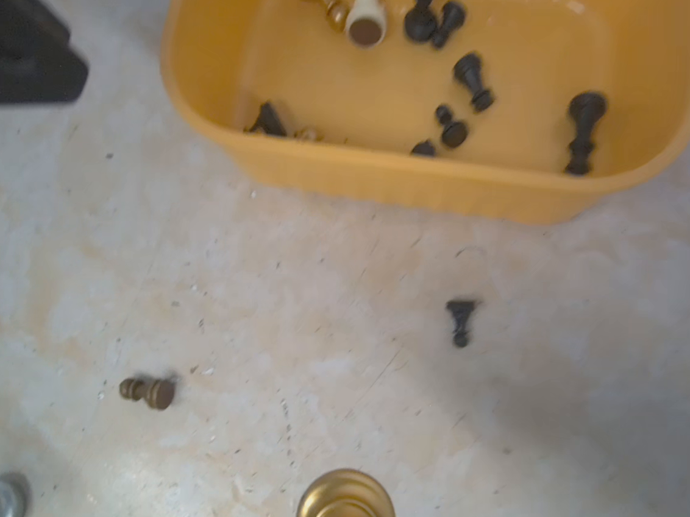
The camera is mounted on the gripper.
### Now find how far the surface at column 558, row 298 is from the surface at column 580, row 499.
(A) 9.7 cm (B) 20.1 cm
A

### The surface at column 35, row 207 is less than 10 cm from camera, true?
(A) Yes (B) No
B

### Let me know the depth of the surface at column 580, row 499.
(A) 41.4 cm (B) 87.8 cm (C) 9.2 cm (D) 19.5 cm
D

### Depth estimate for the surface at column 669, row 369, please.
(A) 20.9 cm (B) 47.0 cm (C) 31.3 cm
A

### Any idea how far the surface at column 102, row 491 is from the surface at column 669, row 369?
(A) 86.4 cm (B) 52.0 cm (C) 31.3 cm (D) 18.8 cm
C

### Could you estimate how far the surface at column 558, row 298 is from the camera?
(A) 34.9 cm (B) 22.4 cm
B

